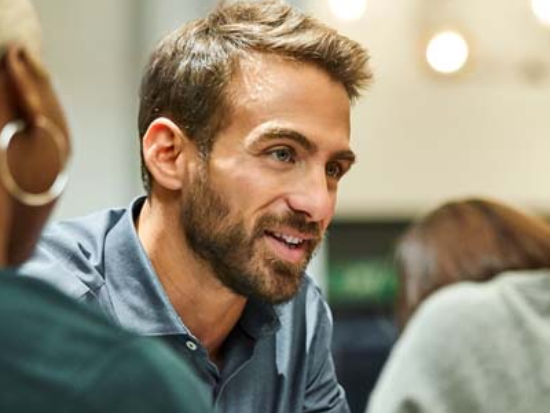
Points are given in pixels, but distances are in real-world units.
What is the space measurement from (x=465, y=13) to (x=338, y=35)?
318cm

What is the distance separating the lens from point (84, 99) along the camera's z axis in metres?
4.49

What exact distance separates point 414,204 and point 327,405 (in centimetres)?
289

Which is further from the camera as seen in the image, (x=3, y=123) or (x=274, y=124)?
(x=274, y=124)

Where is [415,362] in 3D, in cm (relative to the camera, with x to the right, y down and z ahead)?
(29, 32, 323)

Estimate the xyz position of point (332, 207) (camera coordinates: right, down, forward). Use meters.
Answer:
(0.08, 0.00, 2.20)

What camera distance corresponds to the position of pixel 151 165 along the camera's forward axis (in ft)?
7.34

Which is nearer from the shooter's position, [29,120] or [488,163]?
[29,120]

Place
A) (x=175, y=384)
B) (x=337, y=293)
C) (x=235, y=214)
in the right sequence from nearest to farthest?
(x=175, y=384)
(x=235, y=214)
(x=337, y=293)

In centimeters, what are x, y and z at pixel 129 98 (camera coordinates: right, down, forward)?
(-41, -31, 458)

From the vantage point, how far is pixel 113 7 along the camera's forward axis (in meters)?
4.59

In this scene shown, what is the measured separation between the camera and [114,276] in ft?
7.11

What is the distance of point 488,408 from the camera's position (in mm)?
3132

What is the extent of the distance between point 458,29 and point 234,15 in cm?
314

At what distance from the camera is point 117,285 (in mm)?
2158

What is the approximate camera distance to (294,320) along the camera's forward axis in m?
2.28

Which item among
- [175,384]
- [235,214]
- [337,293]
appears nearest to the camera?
[175,384]

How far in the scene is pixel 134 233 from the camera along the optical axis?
7.21 feet

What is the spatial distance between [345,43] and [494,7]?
324 cm

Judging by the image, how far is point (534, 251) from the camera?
11.1 feet

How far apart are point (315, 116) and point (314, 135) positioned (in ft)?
0.10

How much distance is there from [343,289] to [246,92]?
8.88ft

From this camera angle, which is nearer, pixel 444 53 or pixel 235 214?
pixel 235 214
